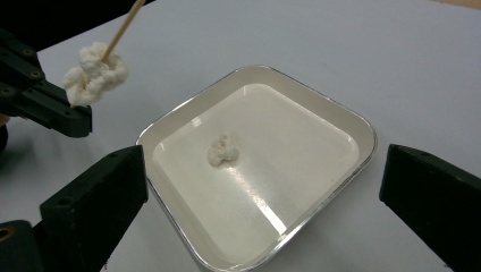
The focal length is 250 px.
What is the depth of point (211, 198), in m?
0.18
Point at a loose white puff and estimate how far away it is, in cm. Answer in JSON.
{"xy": [222, 150], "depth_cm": 19.5}
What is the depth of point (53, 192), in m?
0.21
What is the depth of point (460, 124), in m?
0.19
